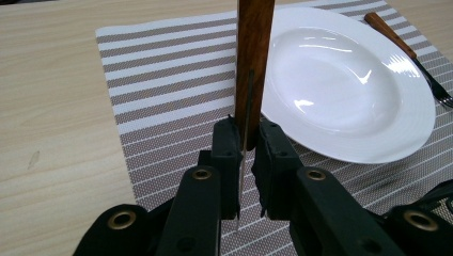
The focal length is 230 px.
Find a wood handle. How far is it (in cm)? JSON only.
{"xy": [375, 20], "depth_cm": 34.3}
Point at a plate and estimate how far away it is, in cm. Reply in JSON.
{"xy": [348, 101], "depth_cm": 25.9}
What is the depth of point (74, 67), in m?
0.24
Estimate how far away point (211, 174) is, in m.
0.07
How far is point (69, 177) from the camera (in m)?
0.19
